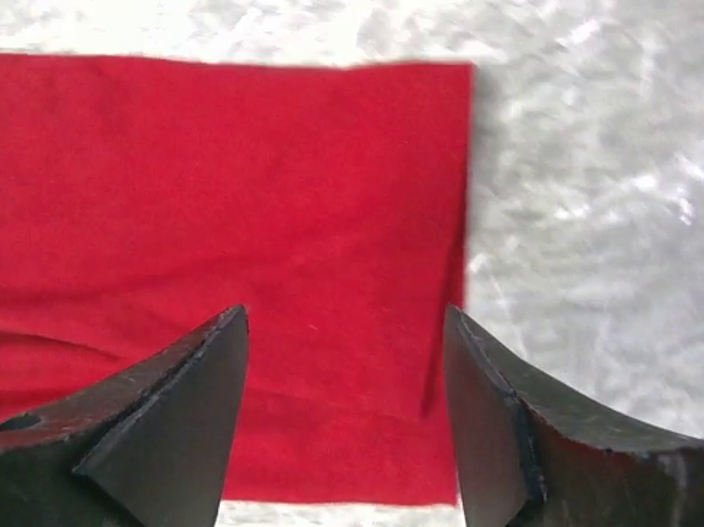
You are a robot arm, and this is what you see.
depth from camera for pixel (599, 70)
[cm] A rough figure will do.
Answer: 23 cm
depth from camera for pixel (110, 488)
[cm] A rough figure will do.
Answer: 7 cm
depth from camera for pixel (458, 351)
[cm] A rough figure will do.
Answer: 12 cm
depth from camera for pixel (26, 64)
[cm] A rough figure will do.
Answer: 26 cm
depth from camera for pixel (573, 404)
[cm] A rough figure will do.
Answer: 8 cm
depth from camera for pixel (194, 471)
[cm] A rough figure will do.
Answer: 11 cm
